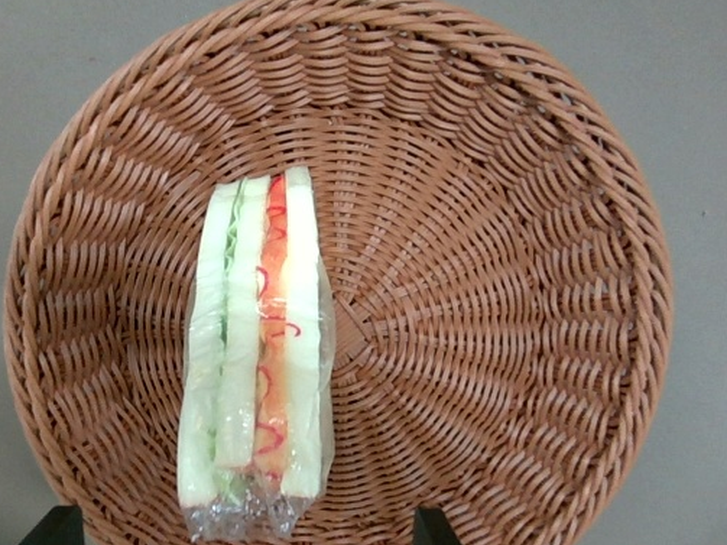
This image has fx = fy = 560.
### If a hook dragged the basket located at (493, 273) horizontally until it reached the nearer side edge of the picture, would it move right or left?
right

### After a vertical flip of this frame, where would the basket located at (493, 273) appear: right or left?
right

